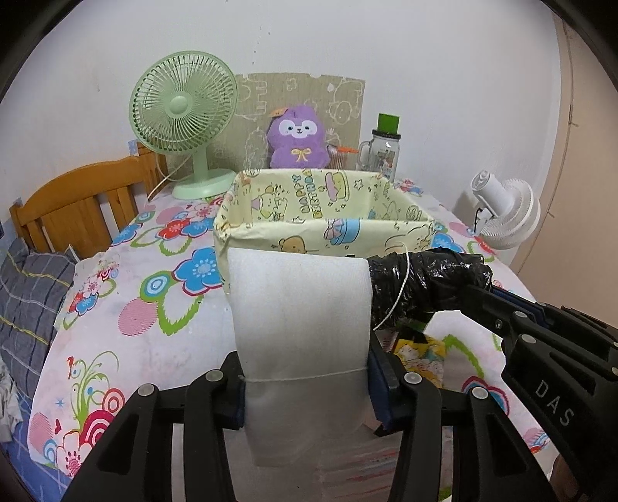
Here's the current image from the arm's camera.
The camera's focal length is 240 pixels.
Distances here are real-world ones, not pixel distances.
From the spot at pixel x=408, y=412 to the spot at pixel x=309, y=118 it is 62 centimeters.
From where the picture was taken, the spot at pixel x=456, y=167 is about 69 centimeters away.
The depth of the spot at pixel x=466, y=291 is 12 centimeters.
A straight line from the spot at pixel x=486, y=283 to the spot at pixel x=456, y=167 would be 81 centimeters long.
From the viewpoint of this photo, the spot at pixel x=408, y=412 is 6 centimeters away.
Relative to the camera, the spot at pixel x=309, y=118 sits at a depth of 51 centimeters.
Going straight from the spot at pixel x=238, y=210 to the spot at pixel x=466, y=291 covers 22 centimeters.
